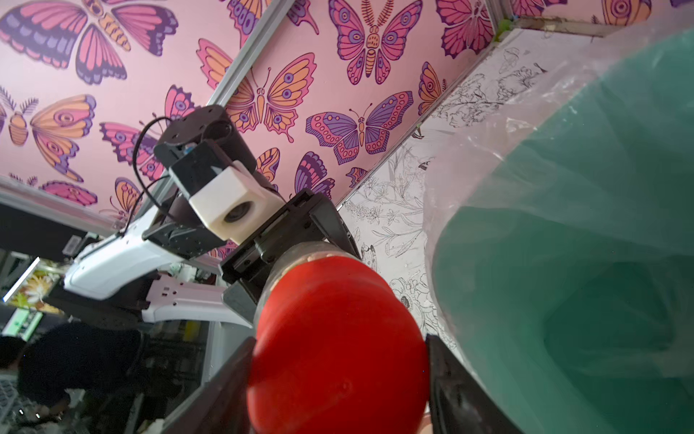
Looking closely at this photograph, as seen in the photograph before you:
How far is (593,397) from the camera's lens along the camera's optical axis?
0.832 feet

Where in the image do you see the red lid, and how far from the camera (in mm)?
[338,345], 81 mm

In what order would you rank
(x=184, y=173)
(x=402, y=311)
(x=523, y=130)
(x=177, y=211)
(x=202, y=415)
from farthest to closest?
(x=177, y=211)
(x=523, y=130)
(x=184, y=173)
(x=402, y=311)
(x=202, y=415)

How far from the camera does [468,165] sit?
0.175m

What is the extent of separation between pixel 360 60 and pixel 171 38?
0.390 metres

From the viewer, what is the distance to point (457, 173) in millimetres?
177

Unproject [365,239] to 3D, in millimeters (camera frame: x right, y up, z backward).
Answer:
(61, -59, -593)

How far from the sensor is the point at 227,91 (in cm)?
52.1

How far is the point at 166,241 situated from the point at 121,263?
8.4 centimetres

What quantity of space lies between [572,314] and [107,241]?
572mm

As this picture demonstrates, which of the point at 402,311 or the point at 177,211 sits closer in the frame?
the point at 402,311

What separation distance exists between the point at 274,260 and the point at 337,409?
135mm

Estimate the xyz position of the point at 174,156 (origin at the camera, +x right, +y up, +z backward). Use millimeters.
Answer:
(-145, 46, -212)

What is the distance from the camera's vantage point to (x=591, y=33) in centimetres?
43.8

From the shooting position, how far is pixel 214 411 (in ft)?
0.208

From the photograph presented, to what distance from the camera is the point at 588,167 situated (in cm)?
16.9

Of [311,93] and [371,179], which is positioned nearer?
[311,93]

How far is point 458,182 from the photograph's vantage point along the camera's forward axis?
0.175m
